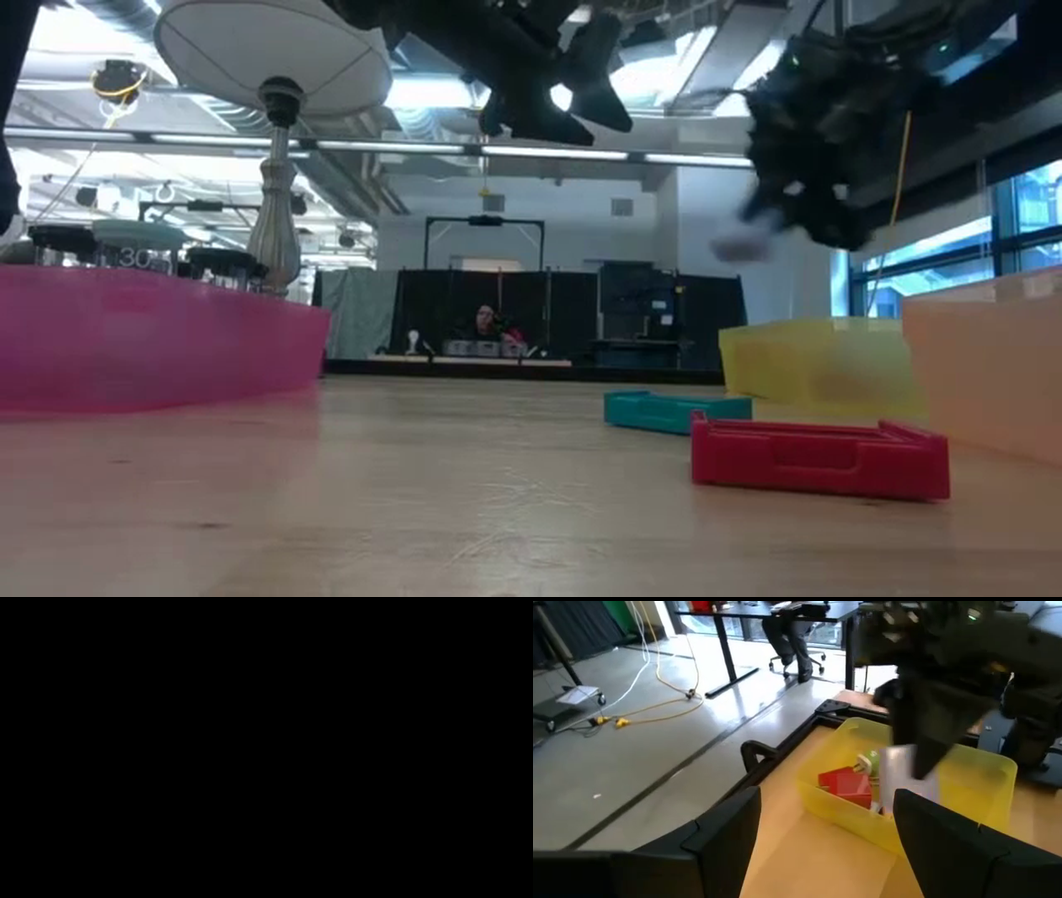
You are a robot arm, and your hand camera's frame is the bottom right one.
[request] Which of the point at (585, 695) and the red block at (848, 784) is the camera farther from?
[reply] point at (585, 695)
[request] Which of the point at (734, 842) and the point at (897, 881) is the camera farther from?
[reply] point at (897, 881)
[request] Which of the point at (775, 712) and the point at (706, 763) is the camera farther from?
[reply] point at (775, 712)
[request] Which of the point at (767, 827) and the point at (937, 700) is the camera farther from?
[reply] point at (767, 827)
